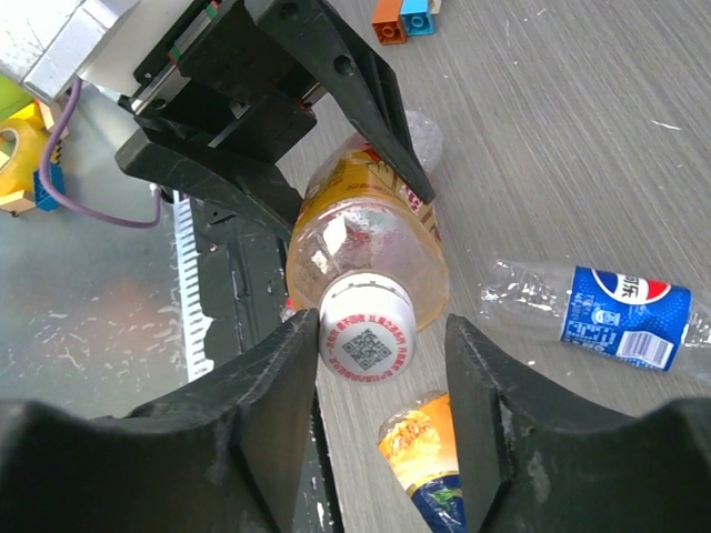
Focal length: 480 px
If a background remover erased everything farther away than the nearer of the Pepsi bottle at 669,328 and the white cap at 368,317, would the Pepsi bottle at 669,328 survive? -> no
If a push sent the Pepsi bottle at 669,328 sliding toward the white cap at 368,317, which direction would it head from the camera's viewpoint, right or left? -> left
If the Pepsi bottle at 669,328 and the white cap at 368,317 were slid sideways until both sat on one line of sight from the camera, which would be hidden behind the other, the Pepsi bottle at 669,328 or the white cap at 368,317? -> the Pepsi bottle
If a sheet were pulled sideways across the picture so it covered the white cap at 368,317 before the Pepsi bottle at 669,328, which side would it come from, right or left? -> left
